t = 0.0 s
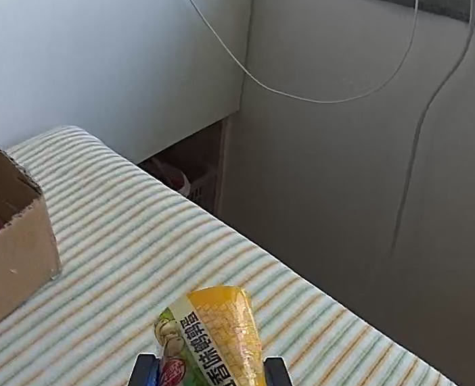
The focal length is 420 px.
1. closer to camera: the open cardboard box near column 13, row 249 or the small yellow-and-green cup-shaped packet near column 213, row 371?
The small yellow-and-green cup-shaped packet.
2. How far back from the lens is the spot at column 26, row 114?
About 0.373 m.
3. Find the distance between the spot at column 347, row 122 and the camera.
About 0.556 m.
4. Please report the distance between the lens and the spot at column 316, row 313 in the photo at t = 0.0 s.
About 0.239 m.
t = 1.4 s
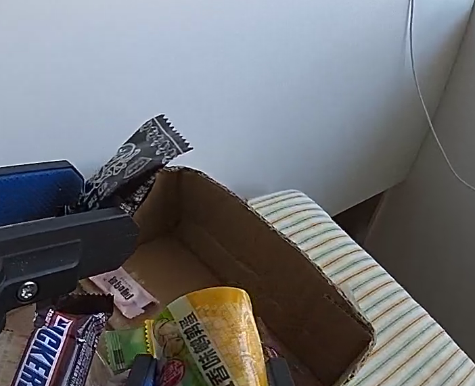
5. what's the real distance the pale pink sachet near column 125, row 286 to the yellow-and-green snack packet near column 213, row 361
About 0.154 m.
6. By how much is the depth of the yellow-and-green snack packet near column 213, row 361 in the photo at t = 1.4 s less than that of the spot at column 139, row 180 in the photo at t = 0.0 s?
0.217 m.
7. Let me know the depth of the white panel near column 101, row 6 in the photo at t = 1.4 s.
About 0.201 m.
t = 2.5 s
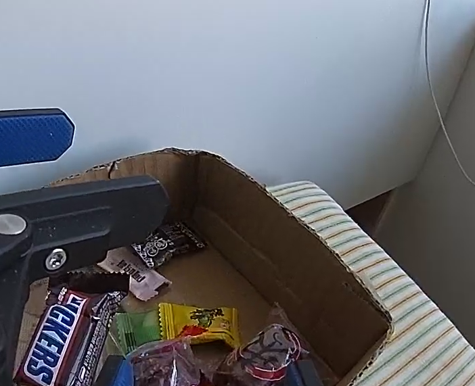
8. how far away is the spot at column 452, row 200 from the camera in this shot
About 0.574 m.
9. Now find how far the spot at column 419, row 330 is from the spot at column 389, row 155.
About 0.314 m.
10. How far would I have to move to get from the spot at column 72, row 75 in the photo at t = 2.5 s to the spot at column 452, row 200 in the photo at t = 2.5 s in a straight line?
About 0.556 m.
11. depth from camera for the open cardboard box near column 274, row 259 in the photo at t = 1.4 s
About 0.223 m.
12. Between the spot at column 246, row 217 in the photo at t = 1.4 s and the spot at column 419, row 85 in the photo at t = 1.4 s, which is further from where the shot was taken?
The spot at column 419, row 85 in the photo at t = 1.4 s.
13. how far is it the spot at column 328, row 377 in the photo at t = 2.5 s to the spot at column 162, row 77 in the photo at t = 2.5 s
About 0.203 m.
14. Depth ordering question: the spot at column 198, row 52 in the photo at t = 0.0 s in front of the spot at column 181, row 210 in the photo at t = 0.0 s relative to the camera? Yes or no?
No.
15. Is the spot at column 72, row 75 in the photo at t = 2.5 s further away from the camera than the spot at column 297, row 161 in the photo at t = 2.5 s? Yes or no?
No.
